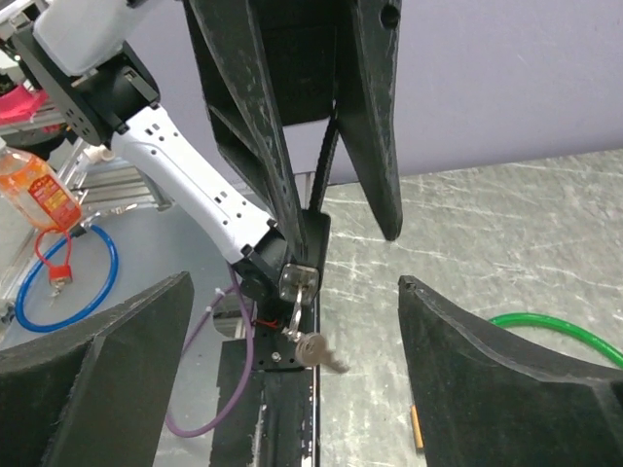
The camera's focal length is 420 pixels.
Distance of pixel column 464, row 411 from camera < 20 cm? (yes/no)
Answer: yes
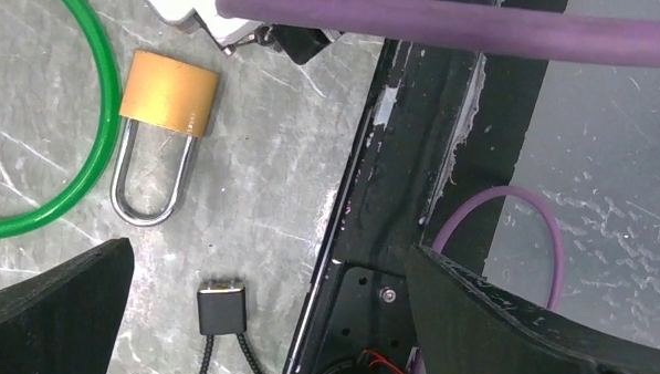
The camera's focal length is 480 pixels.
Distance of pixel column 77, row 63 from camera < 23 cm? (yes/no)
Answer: no
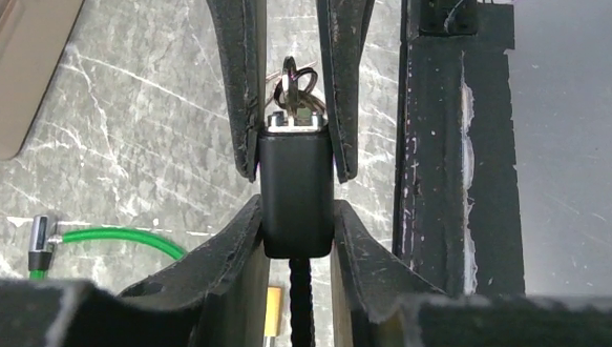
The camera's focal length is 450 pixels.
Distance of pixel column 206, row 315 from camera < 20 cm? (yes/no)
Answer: yes
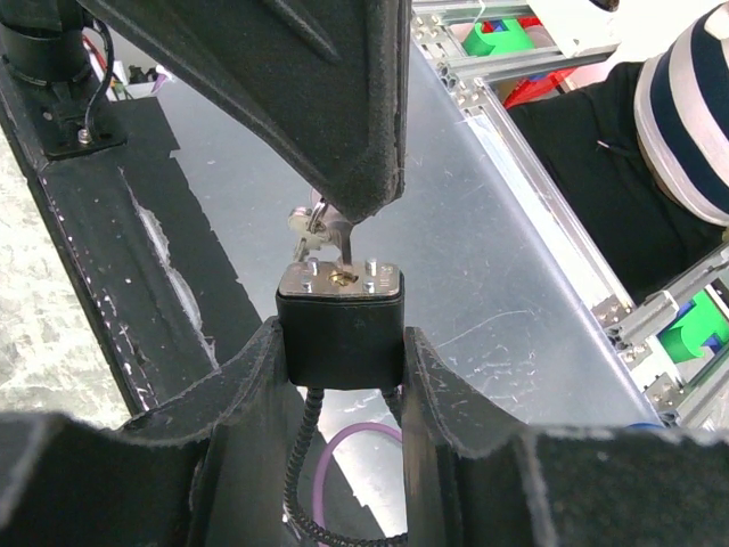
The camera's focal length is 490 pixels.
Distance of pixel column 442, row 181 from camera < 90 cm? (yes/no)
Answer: yes
